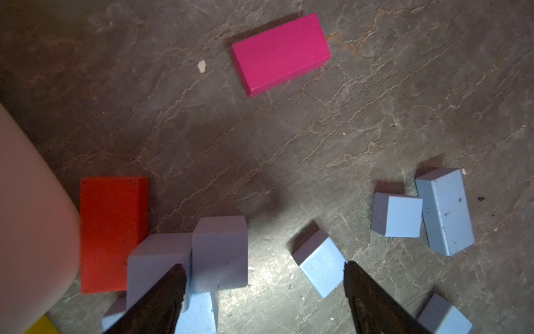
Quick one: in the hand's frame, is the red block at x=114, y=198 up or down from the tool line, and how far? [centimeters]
2.5 cm up.
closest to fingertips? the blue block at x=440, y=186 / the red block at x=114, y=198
The red block.
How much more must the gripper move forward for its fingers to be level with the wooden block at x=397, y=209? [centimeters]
4.7 cm.
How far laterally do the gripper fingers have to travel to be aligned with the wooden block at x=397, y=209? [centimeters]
9.8 cm to the right.
